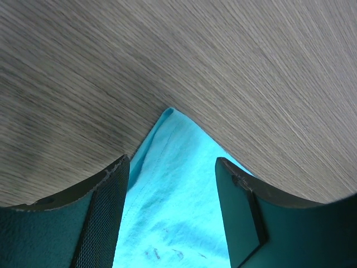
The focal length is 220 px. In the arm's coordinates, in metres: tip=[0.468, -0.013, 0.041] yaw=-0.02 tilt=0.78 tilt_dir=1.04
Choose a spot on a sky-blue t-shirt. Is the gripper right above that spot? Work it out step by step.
Sky-blue t-shirt: pixel (173, 190)
Spot straight below the gripper: (160, 153)
Offset right in the image ≈ 0.012 m
Offset up in the image ≈ -0.035 m
Image right, in the arm's axes = (cos(yaw), sin(yaw)) = (cos(-0.02), sin(-0.02)) = (1.000, -0.020)
Image up, in the arm's axes = (-sin(yaw), cos(yaw)) = (0.020, 1.000)
Move = offset right · image right + offset up · image up = 0.012 · (1.000, -0.020) + (-0.035) · (0.020, 1.000) = (0.011, -0.035) m
Target = tip + move = (0.468, -0.013) + (0.011, -0.035) = (0.479, -0.048) m
Distance to move = √(0.011² + (-0.035)²) = 0.037 m
Lined up (within 0.02 m)? 0.037 ≥ 0.02, so no
